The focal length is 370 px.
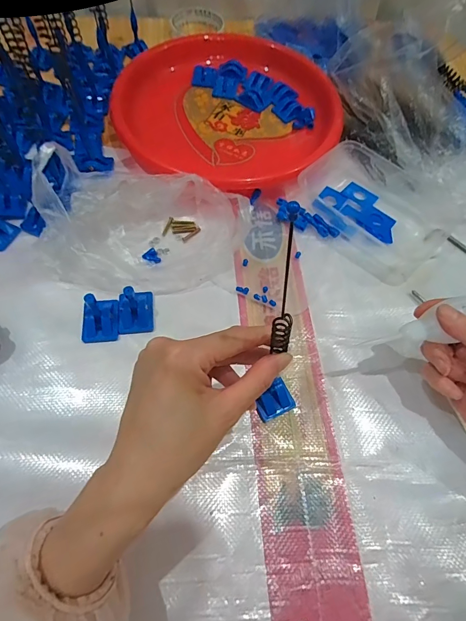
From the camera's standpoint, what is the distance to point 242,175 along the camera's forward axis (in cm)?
47.7

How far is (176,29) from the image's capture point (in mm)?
605

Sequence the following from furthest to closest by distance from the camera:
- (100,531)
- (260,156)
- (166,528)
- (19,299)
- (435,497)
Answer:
(260,156) → (19,299) → (435,497) → (166,528) → (100,531)

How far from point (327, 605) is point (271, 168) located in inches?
17.95

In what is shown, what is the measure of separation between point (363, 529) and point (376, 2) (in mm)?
825

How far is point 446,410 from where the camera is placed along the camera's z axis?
1.145 feet

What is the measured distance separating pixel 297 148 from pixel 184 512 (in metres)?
0.440

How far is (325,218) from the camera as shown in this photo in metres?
0.437

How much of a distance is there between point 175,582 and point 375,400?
0.742 feet

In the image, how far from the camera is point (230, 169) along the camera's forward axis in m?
0.478

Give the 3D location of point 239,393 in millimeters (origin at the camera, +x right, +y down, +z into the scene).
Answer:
(4, 53, 234)

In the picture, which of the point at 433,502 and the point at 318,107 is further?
the point at 318,107

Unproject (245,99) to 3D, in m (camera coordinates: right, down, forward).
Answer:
(0.019, -0.308, 0.534)

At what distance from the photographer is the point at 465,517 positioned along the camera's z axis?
0.309 meters

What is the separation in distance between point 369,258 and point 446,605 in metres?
0.320

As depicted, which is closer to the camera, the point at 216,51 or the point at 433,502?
the point at 433,502

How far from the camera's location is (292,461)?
0.320m

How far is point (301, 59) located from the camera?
509 mm

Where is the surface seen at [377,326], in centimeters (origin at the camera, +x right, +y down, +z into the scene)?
(15.2, 1.7, 38.5)

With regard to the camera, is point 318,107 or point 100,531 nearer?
point 100,531

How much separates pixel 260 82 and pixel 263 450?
0.518 m

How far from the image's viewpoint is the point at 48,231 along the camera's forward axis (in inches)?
14.36

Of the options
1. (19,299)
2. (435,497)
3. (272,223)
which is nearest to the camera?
(435,497)
